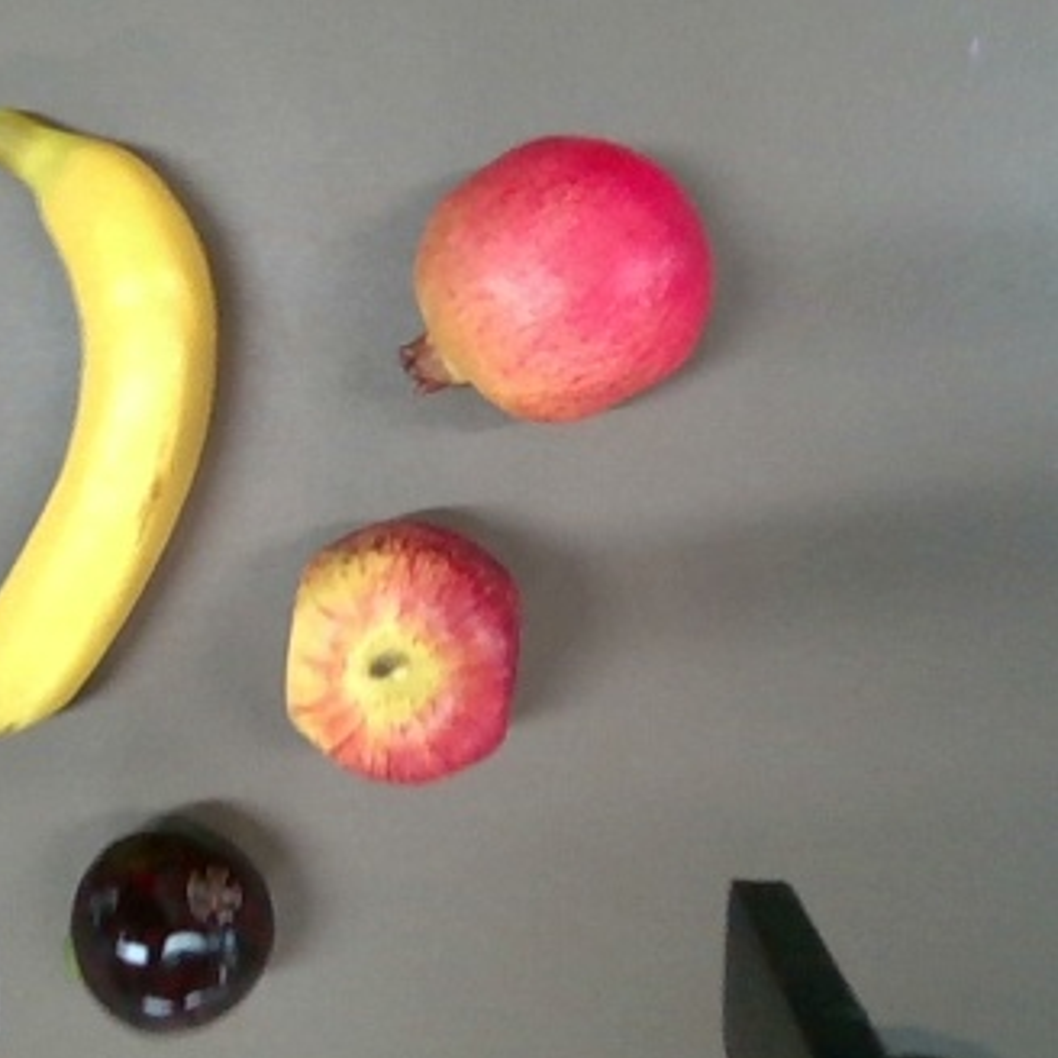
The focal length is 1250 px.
What's the minimum gripper opening that fits around the small dark glossy fruit? Round it.
6 centimeters

how far away is the apple from the camera in this shot
Round it.
33 centimeters

what depth is the small dark glossy fruit at
Round it.
36 centimeters

